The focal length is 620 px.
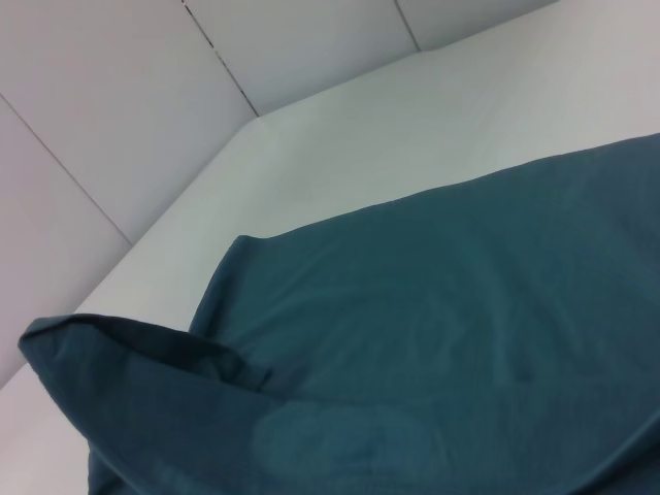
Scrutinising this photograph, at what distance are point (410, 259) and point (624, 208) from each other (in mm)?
169

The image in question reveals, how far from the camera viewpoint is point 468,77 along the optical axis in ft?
2.583

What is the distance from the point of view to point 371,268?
0.552 meters

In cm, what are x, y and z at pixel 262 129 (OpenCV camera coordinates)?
(-13.1, -21.6, 112.0)

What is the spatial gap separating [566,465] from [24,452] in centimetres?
55.7

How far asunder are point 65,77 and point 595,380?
2.872 feet

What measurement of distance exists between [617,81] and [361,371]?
0.368m

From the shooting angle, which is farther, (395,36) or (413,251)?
(395,36)

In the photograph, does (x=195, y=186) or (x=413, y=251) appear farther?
(x=195, y=186)

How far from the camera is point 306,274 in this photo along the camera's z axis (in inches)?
23.74

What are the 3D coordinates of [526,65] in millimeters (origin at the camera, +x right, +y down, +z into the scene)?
(218, -211, 720)

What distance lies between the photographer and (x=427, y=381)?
407 mm

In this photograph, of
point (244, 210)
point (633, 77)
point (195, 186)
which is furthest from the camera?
point (195, 186)

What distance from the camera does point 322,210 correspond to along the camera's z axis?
0.714 metres

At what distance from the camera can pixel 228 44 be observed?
44.43 inches

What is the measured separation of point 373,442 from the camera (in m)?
0.388

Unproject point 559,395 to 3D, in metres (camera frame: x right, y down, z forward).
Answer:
(0.121, 0.078, 0.340)

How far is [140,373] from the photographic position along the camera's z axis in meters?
0.468

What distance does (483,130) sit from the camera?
65.3 cm

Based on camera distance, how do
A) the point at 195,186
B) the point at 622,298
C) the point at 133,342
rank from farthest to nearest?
the point at 195,186 → the point at 133,342 → the point at 622,298

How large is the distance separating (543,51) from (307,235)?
0.348 meters

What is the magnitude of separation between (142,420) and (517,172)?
0.364m

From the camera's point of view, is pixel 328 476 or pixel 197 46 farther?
pixel 197 46
